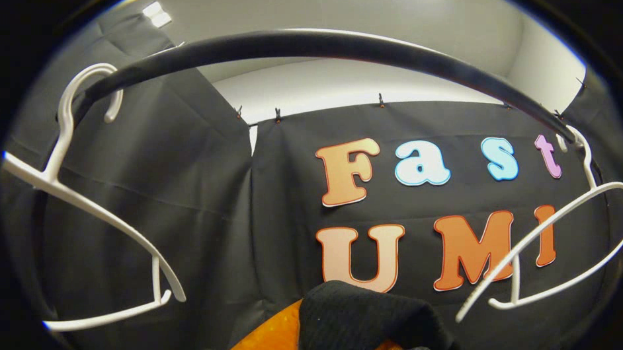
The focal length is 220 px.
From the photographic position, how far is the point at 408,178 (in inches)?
30.27

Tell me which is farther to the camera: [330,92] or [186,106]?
[330,92]

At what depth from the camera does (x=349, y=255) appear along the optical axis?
71.8 cm

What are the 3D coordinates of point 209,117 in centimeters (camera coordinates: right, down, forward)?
(-41.6, -27.9, 77.4)

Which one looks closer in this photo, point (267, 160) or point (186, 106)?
point (186, 106)

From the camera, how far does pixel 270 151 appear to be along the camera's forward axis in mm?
1027

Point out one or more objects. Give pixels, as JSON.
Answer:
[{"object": "black garment", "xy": [356, 331]}, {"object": "rail", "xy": [317, 43]}]

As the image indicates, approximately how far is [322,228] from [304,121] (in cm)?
62.6

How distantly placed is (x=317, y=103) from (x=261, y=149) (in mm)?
444

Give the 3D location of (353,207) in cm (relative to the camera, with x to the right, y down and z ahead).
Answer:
(16.1, 14.0, 78.7)

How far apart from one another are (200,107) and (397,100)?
3.115 ft

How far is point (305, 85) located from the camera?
1.71 metres

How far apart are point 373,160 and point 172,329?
3.263 feet

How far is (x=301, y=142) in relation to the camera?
3.278 feet

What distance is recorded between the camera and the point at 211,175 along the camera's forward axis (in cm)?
72.8

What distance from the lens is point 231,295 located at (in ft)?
2.00

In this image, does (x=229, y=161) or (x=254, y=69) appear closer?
(x=229, y=161)

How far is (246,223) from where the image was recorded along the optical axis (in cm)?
82.4
